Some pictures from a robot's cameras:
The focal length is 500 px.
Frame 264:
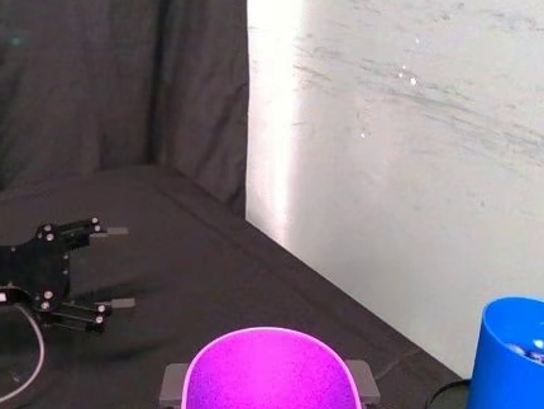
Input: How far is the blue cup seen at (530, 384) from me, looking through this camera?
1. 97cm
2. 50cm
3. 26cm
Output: 3
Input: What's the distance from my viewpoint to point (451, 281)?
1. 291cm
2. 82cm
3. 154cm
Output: 2
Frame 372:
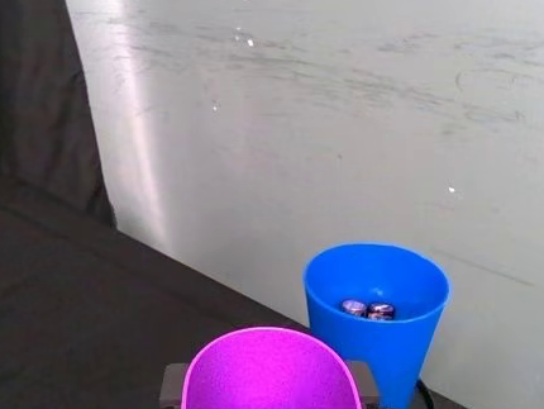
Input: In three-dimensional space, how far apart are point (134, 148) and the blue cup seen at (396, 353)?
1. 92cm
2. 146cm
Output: 1
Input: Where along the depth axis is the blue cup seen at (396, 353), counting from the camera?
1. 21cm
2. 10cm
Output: 1
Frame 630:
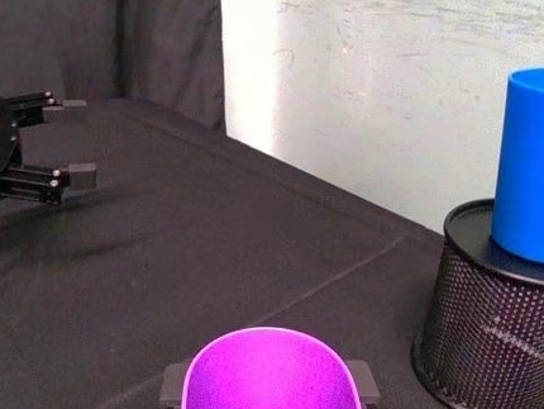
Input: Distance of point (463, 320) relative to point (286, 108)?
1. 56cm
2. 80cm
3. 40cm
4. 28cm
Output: 2
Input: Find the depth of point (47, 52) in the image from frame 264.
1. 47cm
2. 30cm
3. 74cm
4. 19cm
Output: 3
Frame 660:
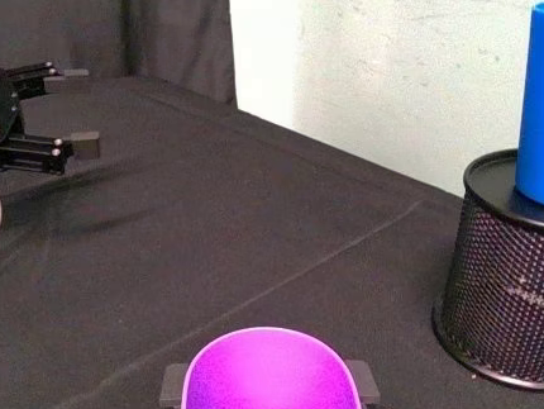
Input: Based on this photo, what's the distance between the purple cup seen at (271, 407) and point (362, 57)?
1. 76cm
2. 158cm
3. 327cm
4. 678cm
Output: 1
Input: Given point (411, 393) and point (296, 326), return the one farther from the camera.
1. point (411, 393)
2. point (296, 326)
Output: 2
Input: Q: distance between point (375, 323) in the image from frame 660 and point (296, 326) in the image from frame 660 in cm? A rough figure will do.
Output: 5cm
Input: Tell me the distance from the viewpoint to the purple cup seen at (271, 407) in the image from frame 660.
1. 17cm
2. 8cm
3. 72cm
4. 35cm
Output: 1
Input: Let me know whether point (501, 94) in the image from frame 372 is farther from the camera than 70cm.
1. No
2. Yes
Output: 1
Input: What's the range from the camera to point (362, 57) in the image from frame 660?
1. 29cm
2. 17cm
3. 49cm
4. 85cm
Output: 4
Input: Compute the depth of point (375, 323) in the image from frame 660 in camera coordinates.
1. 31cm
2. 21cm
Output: 1
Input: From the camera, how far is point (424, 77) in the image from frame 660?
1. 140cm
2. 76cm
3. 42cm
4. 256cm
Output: 2
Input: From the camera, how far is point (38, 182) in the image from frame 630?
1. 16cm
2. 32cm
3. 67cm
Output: 2
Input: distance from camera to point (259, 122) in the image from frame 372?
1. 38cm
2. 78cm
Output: 2
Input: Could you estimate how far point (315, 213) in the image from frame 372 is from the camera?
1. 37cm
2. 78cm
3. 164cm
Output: 2
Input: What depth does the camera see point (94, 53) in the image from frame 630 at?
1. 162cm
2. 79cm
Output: 2
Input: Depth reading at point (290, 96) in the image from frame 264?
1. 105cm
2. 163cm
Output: 1
